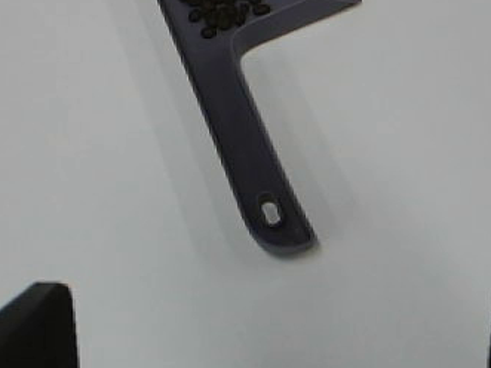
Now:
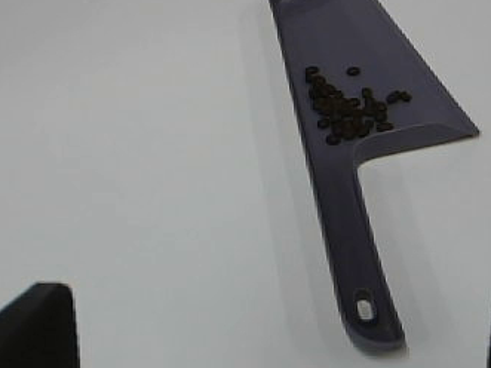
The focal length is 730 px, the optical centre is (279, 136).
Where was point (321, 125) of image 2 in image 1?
[192, 18]
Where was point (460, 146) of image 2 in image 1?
[343, 16]
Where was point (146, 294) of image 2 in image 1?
[32, 240]
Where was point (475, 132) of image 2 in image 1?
[357, 0]
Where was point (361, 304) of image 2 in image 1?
[266, 208]
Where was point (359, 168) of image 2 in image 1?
[241, 60]
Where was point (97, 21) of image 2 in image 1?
out of view
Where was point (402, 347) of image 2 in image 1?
[314, 245]
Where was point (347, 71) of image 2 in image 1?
out of view
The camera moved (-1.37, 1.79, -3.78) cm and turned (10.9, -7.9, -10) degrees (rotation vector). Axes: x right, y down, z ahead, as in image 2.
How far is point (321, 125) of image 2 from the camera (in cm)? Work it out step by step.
In image 1: (192, 18)
Lens distortion: small
Corrected for the turn = (192, 18) rotated by (-10.9, 7.9, 10) degrees = (303, 153)
Parallax in y = 153 - 125 = 28 px
Pixels from centre = 153 - 136 = 17 px
Depth = (focal length * move down - pixels from centre * move ahead) / parallax = (730 * 1.79 - 17 * (-3.78)) / 28 = (1306.7 - (-64.26)) / 28 = 1370.96 / 28 = 49.0 cm
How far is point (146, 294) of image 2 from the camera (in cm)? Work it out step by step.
In image 1: (32, 240)
Lens distortion: small
Corrected for the turn = (32, 240) rotated by (-10.9, 7.9, 10) degrees = (106, 343)
Parallax in y = 343 - 294 = 49 px
Pixels from centre = 343 - 136 = 207 px
Depth = (focal length * move down - pixels from centre * move ahead) / parallax = (730 * 1.79 - 207 * (-3.78)) / 49 = (1306.7 - (-782.46)) / 49 = 2089.16 / 49 = 42.6 cm
